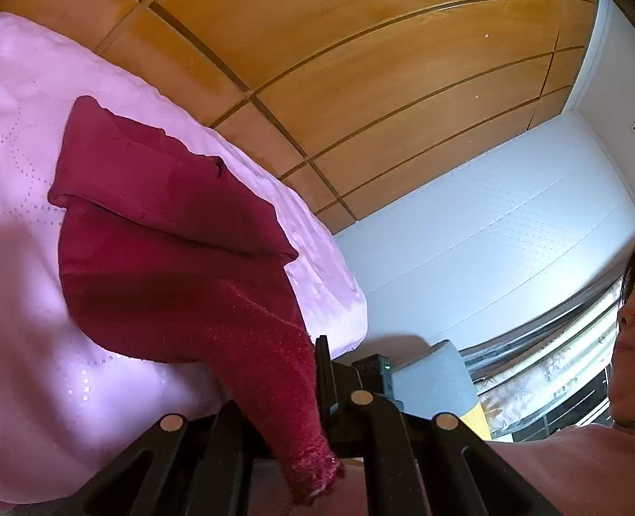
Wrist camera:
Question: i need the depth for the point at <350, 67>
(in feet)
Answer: Close to 2.1 feet.

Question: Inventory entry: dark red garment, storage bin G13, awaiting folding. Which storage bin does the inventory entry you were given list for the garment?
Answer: The entry lists storage bin G13.

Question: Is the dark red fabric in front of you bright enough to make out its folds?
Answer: Yes, the light is good enough to see the folds in the fabric clearly.

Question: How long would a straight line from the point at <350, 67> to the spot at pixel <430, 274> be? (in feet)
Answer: Roughly 4.1 feet.

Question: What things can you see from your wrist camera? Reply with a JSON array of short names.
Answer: ["dark red cloth", "shiny pink fabric", "black gripper", "brown panelled surface", "white wall", "part of a person"]

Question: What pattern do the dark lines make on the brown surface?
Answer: A grid of rectangular panels

